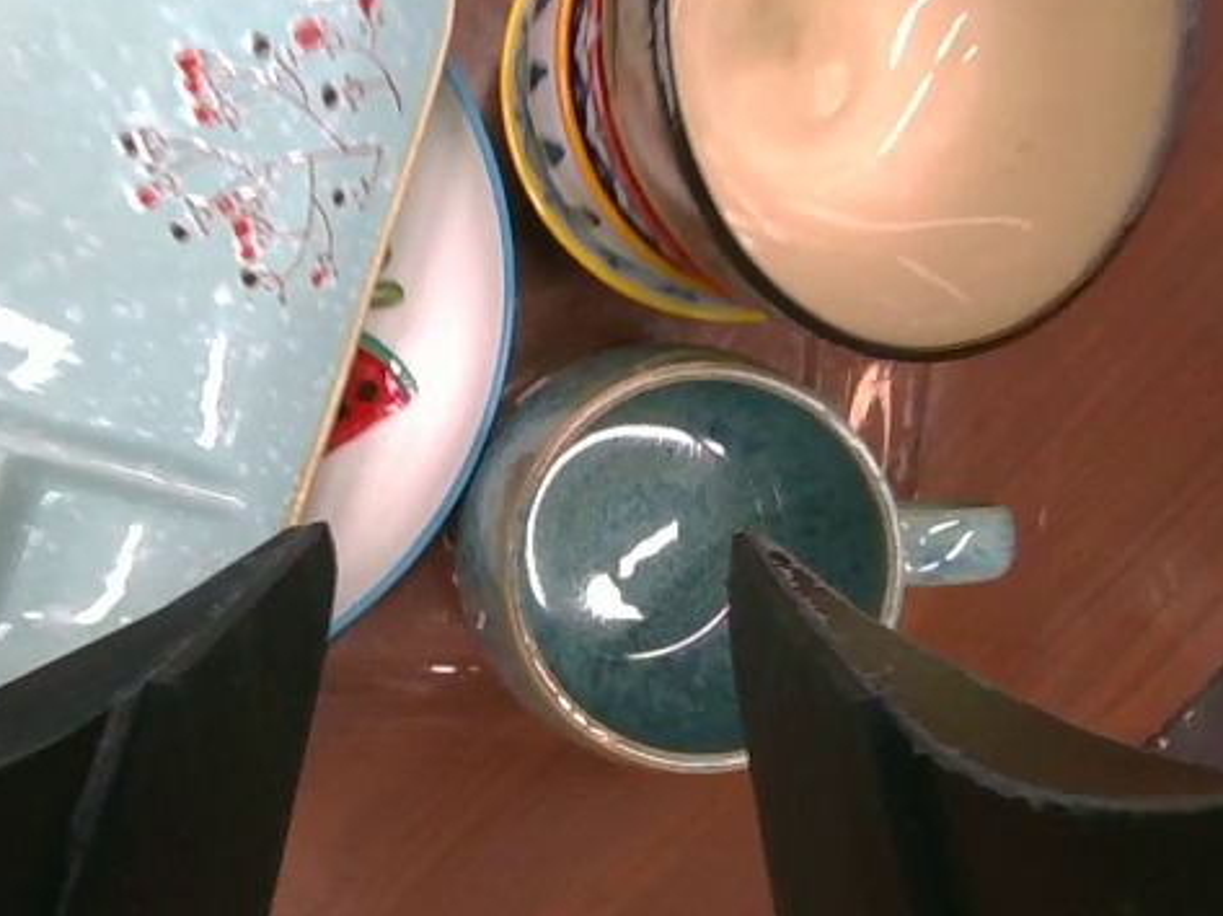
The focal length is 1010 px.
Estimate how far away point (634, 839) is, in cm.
31.0
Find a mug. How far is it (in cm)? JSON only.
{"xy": [627, 469], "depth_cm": 29.4}
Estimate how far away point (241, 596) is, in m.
0.11
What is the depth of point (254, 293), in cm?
23.2
